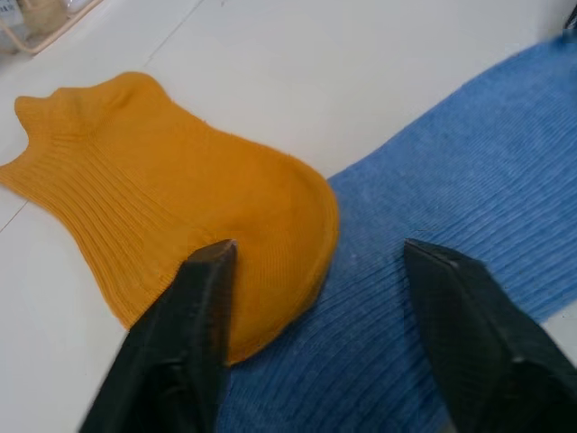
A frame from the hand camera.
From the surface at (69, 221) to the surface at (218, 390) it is 11 centimeters.
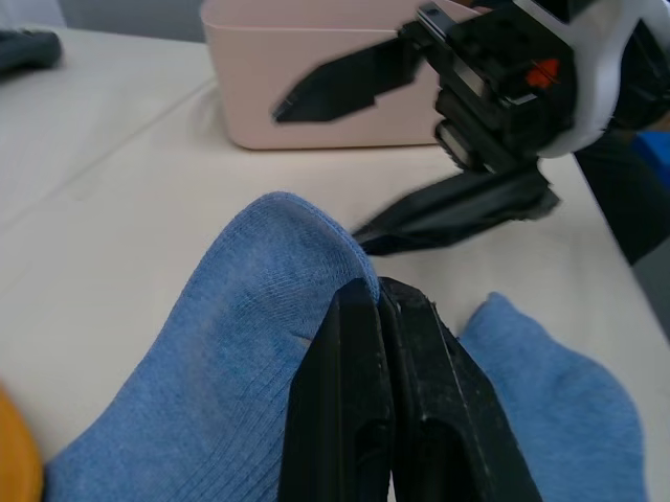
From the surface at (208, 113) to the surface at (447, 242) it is 34 centimeters.
